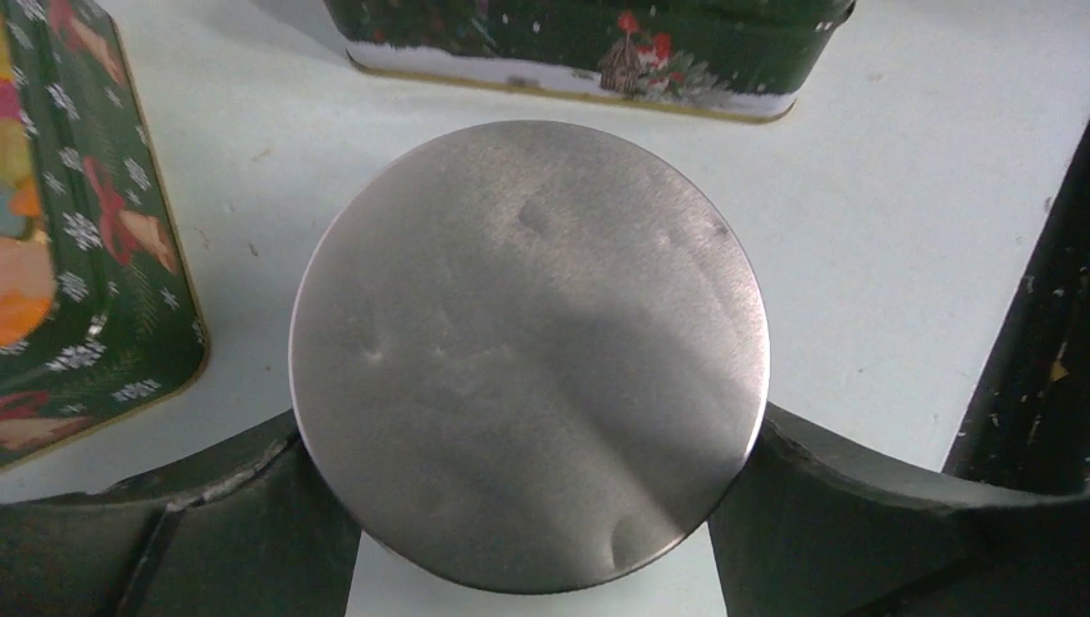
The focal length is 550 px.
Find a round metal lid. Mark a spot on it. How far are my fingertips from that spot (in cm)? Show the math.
Where the fingertips would meet: at (539, 375), depth ≈ 14.9 cm
Round metal lid: at (531, 327), depth ≈ 9.4 cm
Ahead = object depth - fingertip depth = 9.4 - 14.9 = -5.5 cm
Right of the fingertips ≈ -0.1 cm
Down from the fingertips ≈ -1.5 cm
Straight-line distance = √(ahead² + right² + down²) = √((-5.5)² + (-0.1)² + (-1.5)²) = 5.7 cm
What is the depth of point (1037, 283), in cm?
18.1
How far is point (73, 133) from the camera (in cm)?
15.4
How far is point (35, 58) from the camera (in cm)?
15.3
